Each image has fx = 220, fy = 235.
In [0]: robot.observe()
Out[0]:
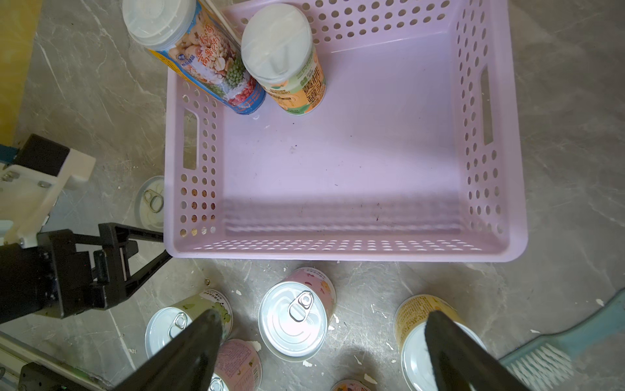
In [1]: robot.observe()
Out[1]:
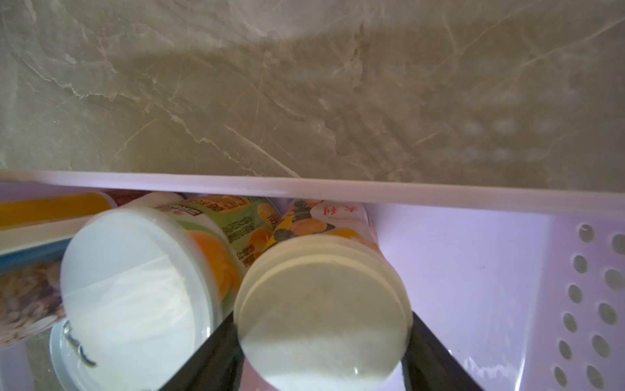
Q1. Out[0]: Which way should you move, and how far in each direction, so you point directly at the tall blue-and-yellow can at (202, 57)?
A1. left by 11.6 cm, then up by 10.5 cm

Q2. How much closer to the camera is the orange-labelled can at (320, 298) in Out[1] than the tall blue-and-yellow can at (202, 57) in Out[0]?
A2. 14.6 cm

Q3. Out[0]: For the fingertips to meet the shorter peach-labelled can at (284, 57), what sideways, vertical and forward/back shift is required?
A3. left by 3.6 cm, then up by 10.5 cm, then forward by 19.1 cm

